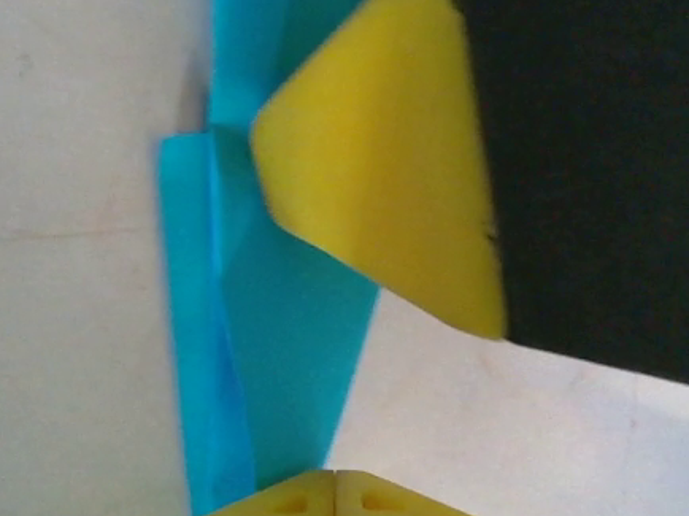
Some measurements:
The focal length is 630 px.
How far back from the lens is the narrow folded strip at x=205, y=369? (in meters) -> 0.088
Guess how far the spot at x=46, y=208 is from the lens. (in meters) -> 0.072
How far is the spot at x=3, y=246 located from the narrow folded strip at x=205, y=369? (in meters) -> 0.032
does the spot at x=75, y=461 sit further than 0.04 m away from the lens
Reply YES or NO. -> YES
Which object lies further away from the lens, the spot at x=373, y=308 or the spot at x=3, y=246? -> spot at x=373, y=308
